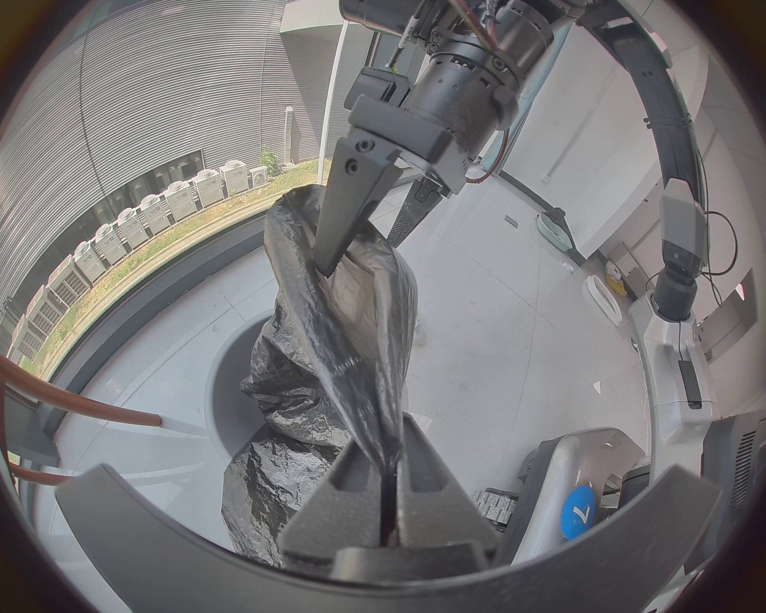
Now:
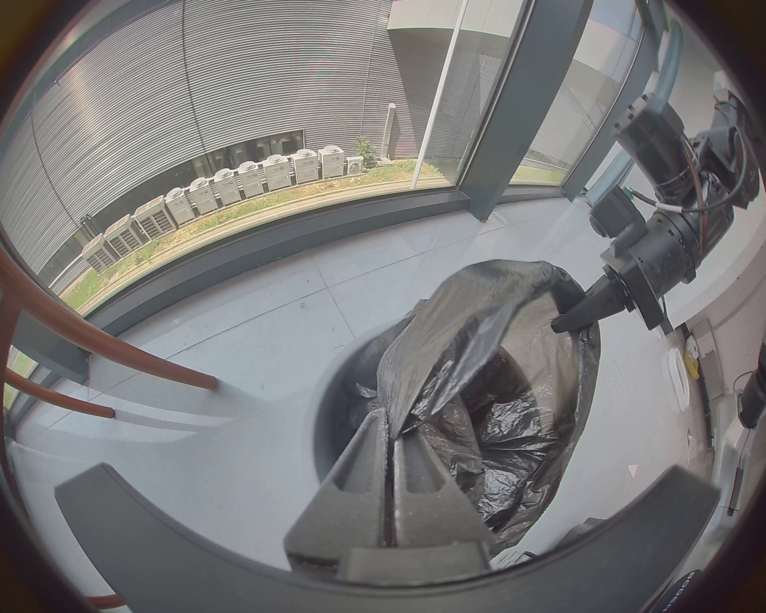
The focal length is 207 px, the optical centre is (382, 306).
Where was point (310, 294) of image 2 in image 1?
[218, 317]
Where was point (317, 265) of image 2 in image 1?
[220, 288]
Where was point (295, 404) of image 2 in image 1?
hidden
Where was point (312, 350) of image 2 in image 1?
hidden
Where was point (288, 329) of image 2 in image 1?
[207, 353]
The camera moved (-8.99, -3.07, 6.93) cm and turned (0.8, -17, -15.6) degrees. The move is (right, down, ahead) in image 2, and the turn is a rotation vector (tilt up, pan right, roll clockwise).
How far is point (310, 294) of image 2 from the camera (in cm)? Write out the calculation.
Match in image 1: (218, 317)
Lens distortion: too large to triangulate
Depth by eye ≈ 47.0 cm
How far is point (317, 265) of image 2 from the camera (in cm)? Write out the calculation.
Match in image 1: (220, 288)
Lens distortion: too large to triangulate
Depth by eye ≈ 51.4 cm
